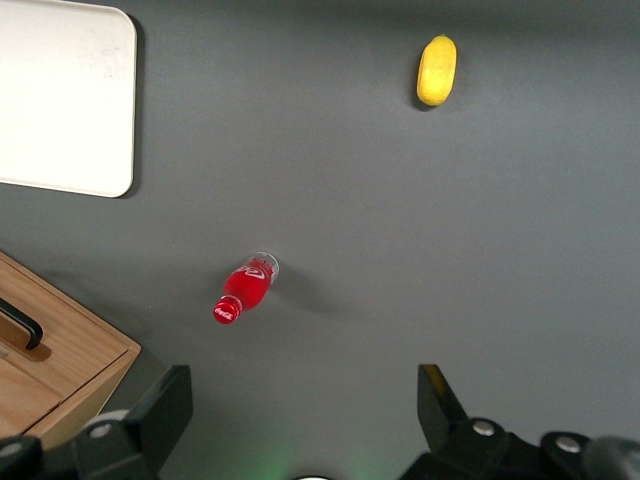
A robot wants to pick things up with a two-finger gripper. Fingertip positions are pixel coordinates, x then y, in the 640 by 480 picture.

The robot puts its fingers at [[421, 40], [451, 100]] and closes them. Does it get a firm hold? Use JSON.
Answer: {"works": true}

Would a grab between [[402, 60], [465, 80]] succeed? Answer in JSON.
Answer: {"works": true}

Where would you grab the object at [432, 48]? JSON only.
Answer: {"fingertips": [[410, 69], [457, 74]]}

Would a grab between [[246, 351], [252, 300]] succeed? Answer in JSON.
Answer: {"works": false, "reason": "slips"}

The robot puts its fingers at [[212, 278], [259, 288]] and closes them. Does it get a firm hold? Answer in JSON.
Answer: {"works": false, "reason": "misses"}

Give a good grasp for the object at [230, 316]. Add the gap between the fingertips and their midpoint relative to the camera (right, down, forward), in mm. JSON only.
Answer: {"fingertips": [[215, 290], [249, 316]], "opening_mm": 50, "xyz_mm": [-109, 75, 454]}

